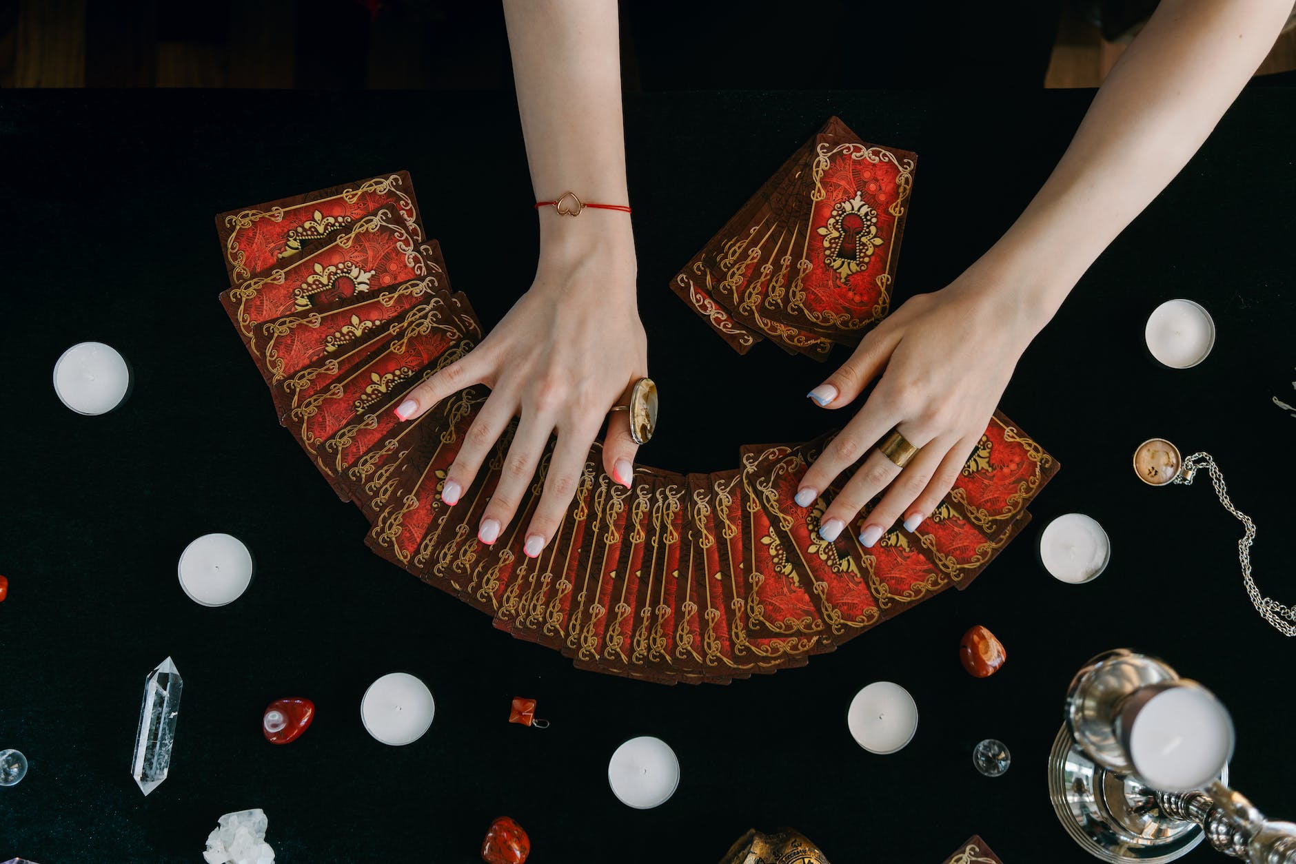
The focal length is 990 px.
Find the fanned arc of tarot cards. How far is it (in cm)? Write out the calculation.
Location: (612, 541)
Opposite edges: (223, 302), (897, 613)
Span in pixels = √((897 - 223)² + (613 - 302)²) = 742 px
Real span ≈ 39.2 cm
Depth = focal length × real span / span in pixels = 990 × 39.2 / 742 = 52.3 cm
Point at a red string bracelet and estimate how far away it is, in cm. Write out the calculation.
Location: (577, 206)
Opposite edges: (535, 204), (629, 207)
Span in pixels = √((629 - 535)² + (207 - 204)²) = 94 px
Real span ≈ 4.7 cm
Depth = focal length × real span / span in pixels = 990 × 4.7 / 94 = 49.5 cm
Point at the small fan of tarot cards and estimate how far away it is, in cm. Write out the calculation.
Location: (806, 249)
Opposite edges: (723, 337), (905, 151)
Span in pixels = √((905 - 723)² + (337 - 151)²) = 260 px
Real span ≈ 13.8 cm
Depth = focal length × real span / span in pixels = 990 × 13.8 / 260 = 52.5 cm
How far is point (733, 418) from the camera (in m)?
0.533
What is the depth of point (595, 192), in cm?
49.9
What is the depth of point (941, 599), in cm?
52.6
